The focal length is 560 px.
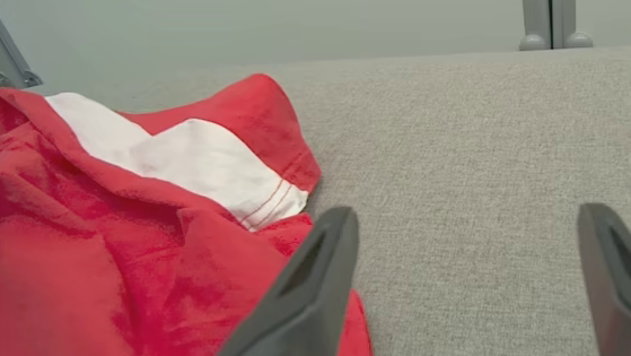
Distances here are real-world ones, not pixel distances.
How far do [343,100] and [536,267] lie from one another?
23.3 cm

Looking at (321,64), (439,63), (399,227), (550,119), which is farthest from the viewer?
(321,64)

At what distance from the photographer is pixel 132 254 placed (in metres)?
0.31

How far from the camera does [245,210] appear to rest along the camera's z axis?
0.927 feet

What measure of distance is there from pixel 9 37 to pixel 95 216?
1.00m

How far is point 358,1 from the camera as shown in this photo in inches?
33.66

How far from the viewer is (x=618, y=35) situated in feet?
2.33

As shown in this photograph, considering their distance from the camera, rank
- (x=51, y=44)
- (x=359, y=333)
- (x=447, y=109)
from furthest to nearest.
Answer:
(x=51, y=44) → (x=447, y=109) → (x=359, y=333)

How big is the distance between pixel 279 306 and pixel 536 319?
167mm

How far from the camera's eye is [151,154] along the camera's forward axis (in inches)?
13.05

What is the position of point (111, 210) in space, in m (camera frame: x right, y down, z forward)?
(-0.109, 0.018, 0.337)

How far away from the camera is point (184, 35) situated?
1.02 metres

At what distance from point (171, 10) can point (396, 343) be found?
0.89 m

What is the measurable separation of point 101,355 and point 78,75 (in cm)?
103.8

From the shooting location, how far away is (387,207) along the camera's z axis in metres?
0.30

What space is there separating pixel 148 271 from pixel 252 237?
0.07 m

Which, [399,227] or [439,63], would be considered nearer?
[399,227]

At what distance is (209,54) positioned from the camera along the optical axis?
1.02m

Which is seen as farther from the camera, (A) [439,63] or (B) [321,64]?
(B) [321,64]

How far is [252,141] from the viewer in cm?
31.0

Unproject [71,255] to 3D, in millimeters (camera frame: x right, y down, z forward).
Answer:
(-110, 36, 287)

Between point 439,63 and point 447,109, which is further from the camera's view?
point 439,63

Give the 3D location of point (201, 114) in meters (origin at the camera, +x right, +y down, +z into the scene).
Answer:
(-0.061, -0.035, 0.331)
